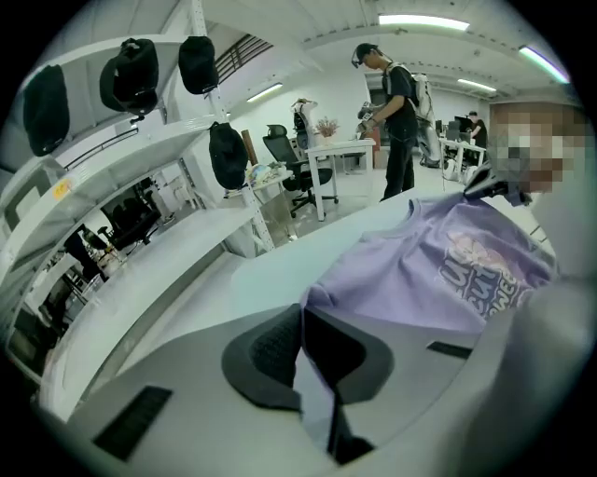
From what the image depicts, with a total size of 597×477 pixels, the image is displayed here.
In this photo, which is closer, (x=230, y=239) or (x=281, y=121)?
(x=230, y=239)

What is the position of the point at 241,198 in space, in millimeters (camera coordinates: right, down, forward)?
(-299, -200, 680)

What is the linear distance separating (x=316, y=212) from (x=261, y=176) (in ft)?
3.49

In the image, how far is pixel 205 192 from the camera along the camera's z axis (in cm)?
84.0

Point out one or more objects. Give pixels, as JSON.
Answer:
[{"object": "person", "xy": [399, 112]}]

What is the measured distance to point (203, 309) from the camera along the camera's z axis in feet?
2.33

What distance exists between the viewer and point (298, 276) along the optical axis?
0.678ft

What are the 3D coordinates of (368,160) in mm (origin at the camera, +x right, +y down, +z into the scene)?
(570, -630, 993)

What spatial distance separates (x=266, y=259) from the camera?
251 mm

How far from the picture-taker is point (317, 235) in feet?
0.91

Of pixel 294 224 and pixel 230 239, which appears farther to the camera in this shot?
pixel 294 224

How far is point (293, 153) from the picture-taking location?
5.397ft

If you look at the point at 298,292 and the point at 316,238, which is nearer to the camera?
the point at 298,292

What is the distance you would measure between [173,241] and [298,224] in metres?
1.23

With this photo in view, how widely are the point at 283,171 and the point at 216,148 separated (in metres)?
0.53

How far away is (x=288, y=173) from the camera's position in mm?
846

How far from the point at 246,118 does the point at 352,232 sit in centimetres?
540.9

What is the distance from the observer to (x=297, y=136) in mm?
2950
